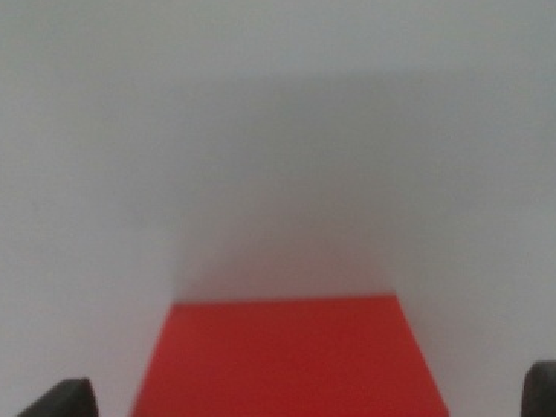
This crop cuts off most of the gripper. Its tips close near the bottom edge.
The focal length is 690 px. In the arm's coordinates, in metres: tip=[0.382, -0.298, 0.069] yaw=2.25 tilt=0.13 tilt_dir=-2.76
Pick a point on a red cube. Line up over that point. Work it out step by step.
Red cube: at (286, 402)
Going straight down, the gripper lands at: (327, 415)
Offset right in the picture ≈ -0.007 m
Offset up in the picture ≈ 0.006 m
Picture right, in the arm's axes = (cos(yaw), sin(yaw)) = (cos(2.25), sin(2.25)) = (-0.628, 0.778)
Picture up, in the arm's axes = (-sin(yaw), cos(yaw)) = (-0.778, -0.628)
Move = offset right × picture right + offset up × picture up = -0.007 × (-0.628, 0.778) + 0.006 × (-0.778, -0.628) = (0.000, -0.009) m
Target = tip + move = (0.382, -0.298) + (0.000, -0.009) = (0.382, -0.307) m
Distance to move = √(0.000² + (-0.009)²) = 0.009 m
Lined up before the move (within 0.02 m)? 0.009 < 0.02, so yes
